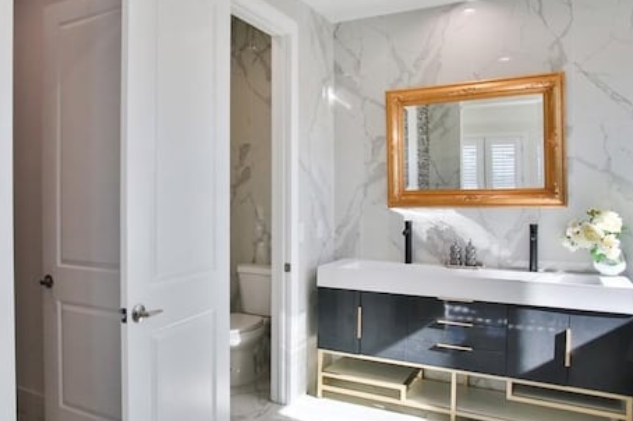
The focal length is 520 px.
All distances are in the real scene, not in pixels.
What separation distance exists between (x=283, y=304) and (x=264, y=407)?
65 cm

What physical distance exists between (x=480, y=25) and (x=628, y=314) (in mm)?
1868

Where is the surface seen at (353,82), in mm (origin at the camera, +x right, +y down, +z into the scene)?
(258, -913, 3716)

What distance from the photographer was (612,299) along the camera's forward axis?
2.66 meters

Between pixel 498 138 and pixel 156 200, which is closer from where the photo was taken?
pixel 156 200

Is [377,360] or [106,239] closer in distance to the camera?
[106,239]

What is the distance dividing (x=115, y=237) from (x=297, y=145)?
1.35m

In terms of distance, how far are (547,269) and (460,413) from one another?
3.25 ft

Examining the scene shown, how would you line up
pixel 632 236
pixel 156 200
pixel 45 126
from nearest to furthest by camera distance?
pixel 156 200 < pixel 45 126 < pixel 632 236

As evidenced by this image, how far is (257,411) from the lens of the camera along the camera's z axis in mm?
3145

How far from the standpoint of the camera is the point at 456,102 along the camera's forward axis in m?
3.41

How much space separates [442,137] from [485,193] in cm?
45

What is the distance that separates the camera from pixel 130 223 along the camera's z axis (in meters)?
1.87

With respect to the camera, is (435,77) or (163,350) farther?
(435,77)

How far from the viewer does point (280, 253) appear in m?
3.23

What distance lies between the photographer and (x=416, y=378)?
11.0ft

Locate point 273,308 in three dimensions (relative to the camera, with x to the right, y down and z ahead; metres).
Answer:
(-0.27, 0.62, 3.27)

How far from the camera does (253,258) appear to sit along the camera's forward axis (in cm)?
397

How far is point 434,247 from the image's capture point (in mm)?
3522

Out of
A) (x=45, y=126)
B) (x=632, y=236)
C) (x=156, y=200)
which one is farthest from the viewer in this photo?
(x=632, y=236)

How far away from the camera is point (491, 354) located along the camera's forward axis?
2909 mm

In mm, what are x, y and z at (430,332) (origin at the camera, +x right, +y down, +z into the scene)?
(643, 697, 3034)

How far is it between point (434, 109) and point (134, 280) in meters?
2.35
